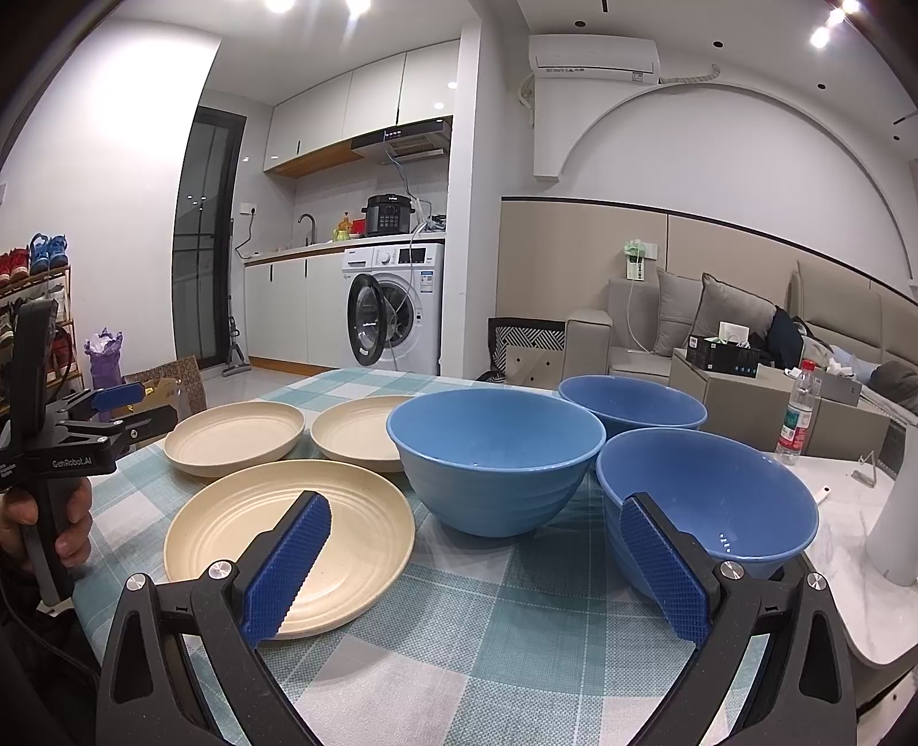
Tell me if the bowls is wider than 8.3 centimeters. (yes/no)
yes
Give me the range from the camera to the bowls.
around 33.4 centimeters
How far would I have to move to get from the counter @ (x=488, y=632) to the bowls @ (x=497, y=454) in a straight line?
around 18.0 centimeters
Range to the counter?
around 17.6 centimeters
